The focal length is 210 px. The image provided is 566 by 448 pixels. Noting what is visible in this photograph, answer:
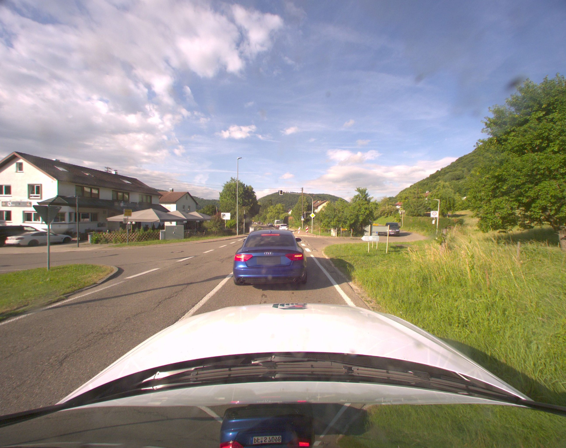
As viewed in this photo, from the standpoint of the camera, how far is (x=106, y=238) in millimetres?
21825

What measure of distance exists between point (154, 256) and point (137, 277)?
599 centimetres

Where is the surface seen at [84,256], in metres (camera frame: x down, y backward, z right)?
(2.07, -13.06, -12.47)

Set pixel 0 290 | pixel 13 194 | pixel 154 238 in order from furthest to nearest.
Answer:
pixel 13 194 > pixel 154 238 > pixel 0 290

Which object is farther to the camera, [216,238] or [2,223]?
[2,223]

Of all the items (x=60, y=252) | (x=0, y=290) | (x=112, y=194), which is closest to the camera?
(x=0, y=290)

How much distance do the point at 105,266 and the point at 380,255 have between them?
12.4 metres

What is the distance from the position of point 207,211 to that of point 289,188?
19371mm

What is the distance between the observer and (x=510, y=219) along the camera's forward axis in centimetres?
1069

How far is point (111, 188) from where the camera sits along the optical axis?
30.4 metres

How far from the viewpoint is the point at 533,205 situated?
8684 millimetres

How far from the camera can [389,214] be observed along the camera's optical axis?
67617 millimetres

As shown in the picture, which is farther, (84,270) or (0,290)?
(84,270)

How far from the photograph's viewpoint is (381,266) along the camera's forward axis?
24.1 ft

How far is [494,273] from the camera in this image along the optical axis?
5.45 meters

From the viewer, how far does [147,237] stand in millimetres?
22488

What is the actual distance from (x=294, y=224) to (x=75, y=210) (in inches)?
1940

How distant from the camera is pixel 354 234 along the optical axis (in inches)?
1093

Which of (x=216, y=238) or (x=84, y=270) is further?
(x=216, y=238)

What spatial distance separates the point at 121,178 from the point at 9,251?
73.4ft

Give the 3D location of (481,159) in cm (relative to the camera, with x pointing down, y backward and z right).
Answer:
(-352, -1198, 1102)

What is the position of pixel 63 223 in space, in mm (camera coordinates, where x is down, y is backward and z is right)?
(34, -24058, -25382)

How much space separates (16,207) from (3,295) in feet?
103
